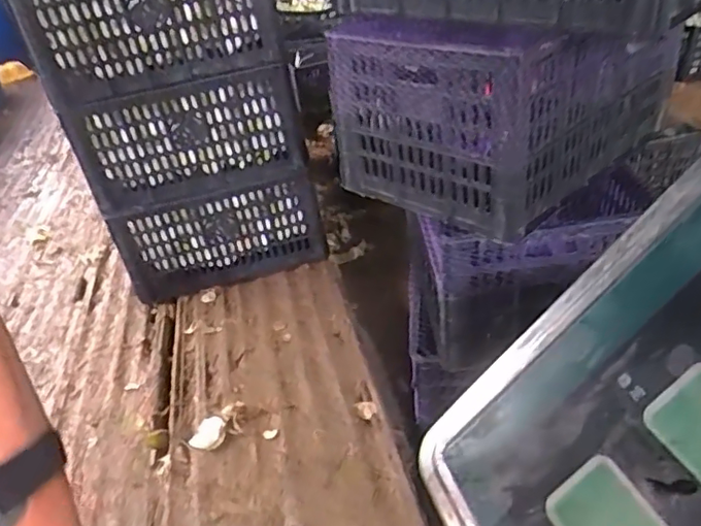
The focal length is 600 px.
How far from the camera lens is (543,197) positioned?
746 millimetres

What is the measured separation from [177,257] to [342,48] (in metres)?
0.695

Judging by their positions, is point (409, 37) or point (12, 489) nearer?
point (12, 489)

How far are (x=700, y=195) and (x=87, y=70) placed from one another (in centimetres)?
109.9

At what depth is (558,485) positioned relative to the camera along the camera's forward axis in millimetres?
155

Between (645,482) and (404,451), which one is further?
(404,451)

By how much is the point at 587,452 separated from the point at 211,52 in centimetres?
106.9

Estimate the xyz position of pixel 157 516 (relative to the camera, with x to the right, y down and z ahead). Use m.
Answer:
(-0.279, 0.365, 0.863)

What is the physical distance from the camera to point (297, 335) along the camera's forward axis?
3.932ft

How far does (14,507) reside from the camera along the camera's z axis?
0.248 m

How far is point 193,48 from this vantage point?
1073 millimetres

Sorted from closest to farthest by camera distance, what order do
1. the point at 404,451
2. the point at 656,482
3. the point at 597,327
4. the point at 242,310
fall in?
the point at 656,482
the point at 597,327
the point at 404,451
the point at 242,310

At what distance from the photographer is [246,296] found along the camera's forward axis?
1323 mm

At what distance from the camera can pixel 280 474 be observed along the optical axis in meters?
0.888

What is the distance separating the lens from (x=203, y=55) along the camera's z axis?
1082 millimetres

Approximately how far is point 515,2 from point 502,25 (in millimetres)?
34

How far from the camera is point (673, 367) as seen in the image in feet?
0.482

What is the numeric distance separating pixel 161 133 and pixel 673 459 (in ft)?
3.737

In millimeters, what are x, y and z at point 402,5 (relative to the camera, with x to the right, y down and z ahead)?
(67, -329, 768)

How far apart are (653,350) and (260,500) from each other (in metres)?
0.803

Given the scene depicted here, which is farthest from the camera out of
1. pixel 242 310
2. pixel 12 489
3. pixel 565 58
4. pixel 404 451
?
pixel 242 310

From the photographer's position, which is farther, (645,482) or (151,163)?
(151,163)

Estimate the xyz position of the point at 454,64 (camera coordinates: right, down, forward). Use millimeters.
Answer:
(112, -216, 652)
